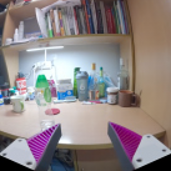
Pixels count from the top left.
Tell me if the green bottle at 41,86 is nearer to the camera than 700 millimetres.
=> yes
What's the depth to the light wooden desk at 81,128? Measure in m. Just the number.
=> 0.438
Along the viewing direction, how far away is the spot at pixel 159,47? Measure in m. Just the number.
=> 0.376
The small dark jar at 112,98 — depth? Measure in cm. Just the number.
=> 70.3
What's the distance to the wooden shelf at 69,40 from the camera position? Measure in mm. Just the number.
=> 721
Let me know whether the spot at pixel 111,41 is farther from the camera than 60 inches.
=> no
